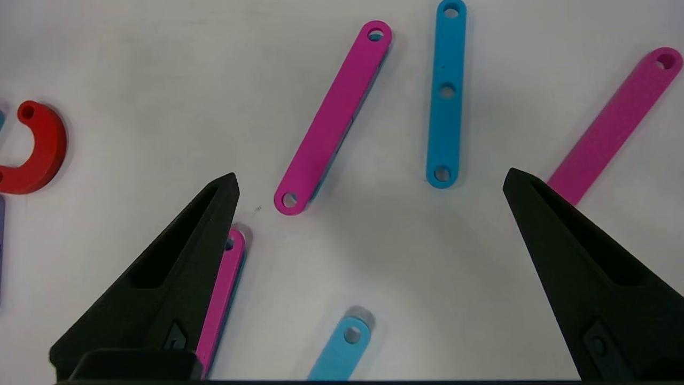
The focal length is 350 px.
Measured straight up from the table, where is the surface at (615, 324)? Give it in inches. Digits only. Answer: 5.0
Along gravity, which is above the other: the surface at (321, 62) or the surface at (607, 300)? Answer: surface at (607, 300)
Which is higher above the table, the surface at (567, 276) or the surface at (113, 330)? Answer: surface at (113, 330)
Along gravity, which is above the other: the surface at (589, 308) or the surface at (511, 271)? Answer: surface at (589, 308)
